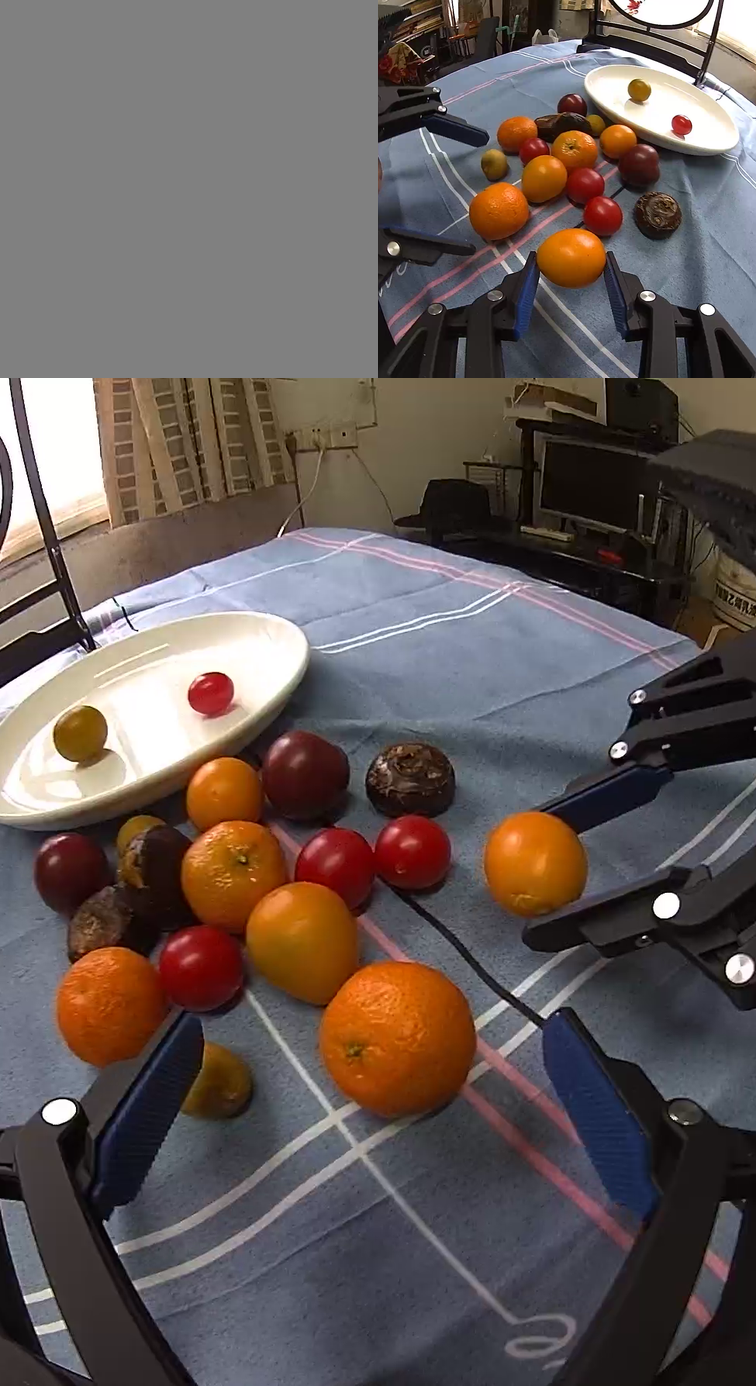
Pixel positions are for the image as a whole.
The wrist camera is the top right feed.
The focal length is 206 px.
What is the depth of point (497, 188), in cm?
14.0
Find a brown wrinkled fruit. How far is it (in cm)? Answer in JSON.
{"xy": [658, 214], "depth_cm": 15.6}
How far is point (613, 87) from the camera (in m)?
0.308
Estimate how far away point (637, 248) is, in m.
0.157
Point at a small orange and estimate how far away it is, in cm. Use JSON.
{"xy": [571, 259], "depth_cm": 10.2}
